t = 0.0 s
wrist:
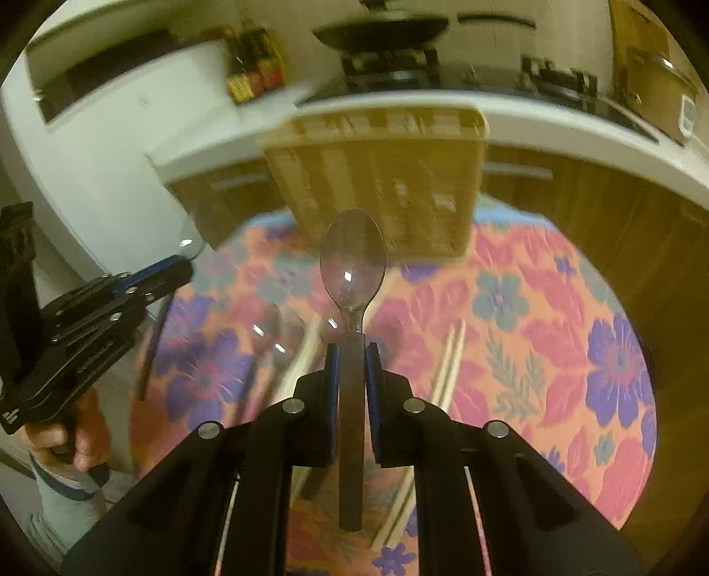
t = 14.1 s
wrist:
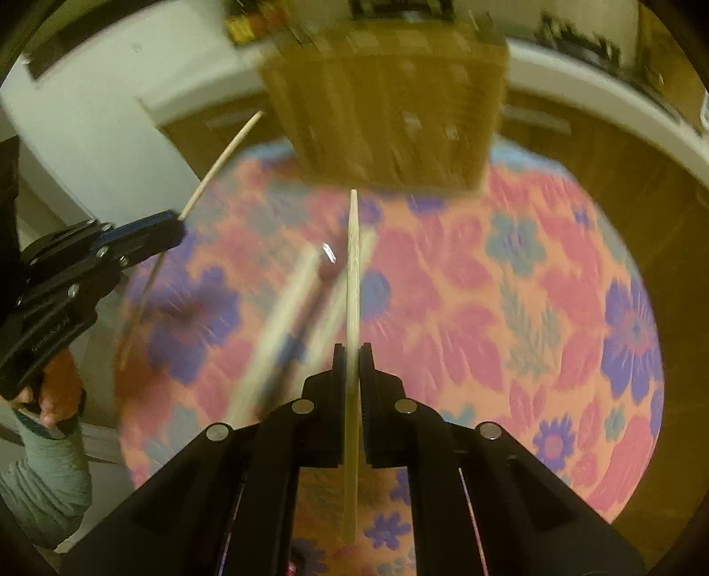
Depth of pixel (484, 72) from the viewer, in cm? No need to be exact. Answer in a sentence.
Its depth is about 11 cm.
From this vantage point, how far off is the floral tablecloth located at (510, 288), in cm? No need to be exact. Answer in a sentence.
It's 18 cm away.
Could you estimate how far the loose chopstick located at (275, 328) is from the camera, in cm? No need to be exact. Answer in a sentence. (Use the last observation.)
The depth is 20 cm.
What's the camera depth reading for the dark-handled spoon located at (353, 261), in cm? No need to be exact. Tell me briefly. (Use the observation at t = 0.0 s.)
About 13 cm from the camera.
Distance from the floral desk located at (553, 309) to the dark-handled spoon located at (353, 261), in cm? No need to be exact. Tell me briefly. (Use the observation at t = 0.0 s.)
Approximately 21 cm.
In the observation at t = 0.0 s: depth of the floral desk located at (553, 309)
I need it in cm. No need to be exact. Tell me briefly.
21 cm, roughly.
